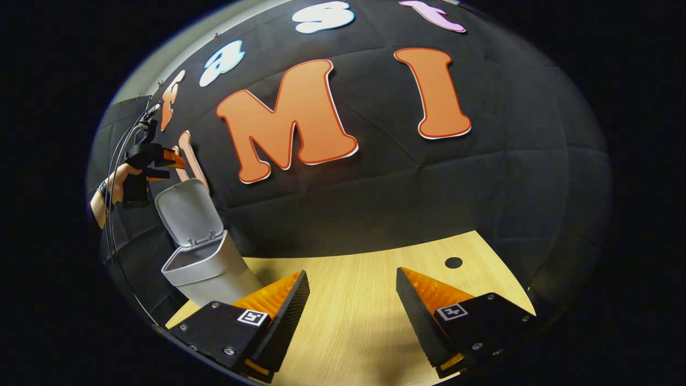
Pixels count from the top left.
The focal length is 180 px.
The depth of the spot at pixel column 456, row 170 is 16.8 in.
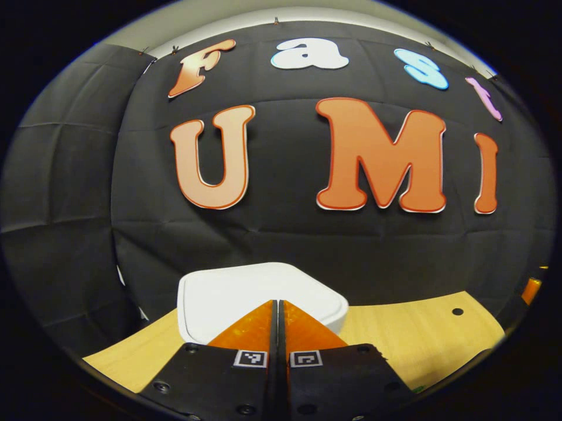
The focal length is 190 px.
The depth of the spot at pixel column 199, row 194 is 20.6 in.
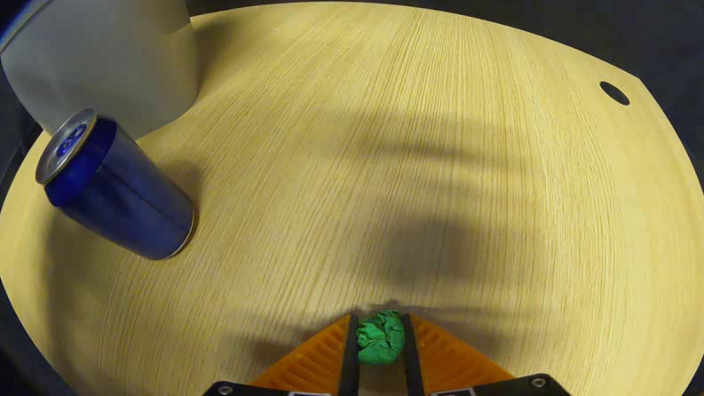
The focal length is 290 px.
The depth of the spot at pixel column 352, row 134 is 8.6 in.
